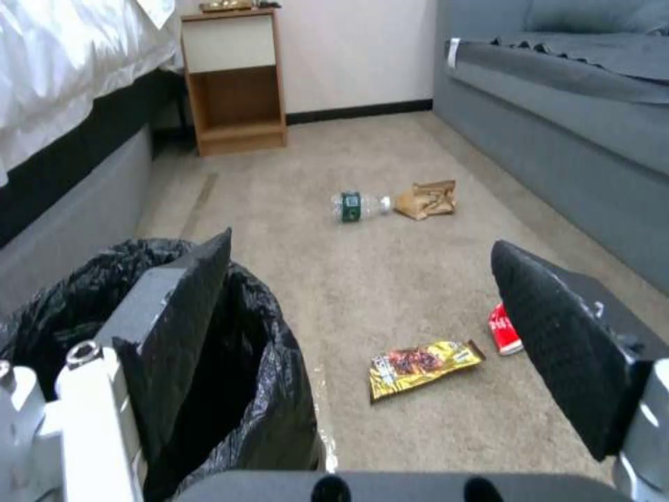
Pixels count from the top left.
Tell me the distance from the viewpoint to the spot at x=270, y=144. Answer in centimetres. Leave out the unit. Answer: 156.8
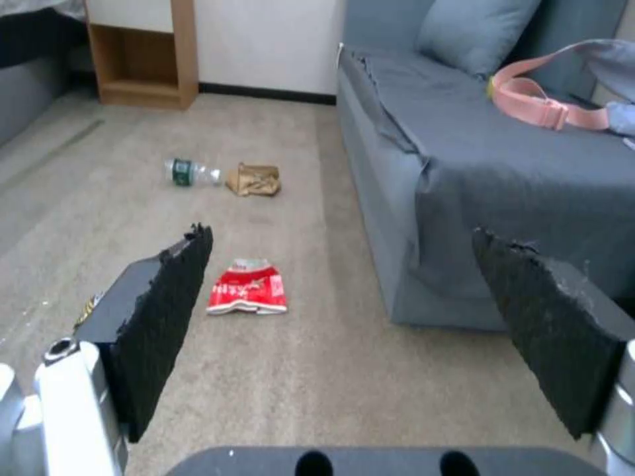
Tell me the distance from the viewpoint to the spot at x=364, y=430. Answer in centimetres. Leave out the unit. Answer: 54.9
